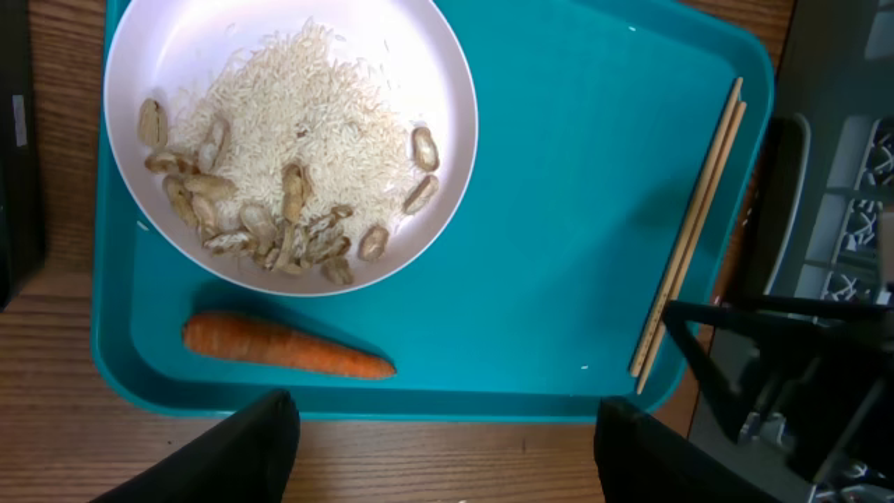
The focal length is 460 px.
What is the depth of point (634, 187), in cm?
33.0
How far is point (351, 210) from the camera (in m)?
0.265
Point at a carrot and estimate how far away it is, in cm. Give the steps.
Pixel: (225, 336)
Opposite edges: (183, 330), (383, 359)
Size in the image = √((383 - 183)² + (359 - 330)²) = 202 px
Actual size ≈ 11.8 cm
Depth = focal length × actual size / size in the image = 460 × 11.8 / 202 = 26.9 cm
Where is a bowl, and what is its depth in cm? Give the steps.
Pixel: (178, 39)
Opposite edges: (112, 148), (475, 148)
Size in the image = 475 - 112 = 363 px
Actual size ≈ 18.4 cm
Depth = focal length × actual size / size in the image = 460 × 18.4 / 363 = 23.3 cm
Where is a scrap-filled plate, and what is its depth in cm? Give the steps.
Pixel: (317, 77)
Opposite edges: (112, 148), (475, 148)
Size in the image = 475 - 112 = 363 px
Actual size ≈ 18.4 cm
Depth = focal length × actual size / size in the image = 460 × 18.4 / 363 = 23.3 cm
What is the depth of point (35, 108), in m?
0.221
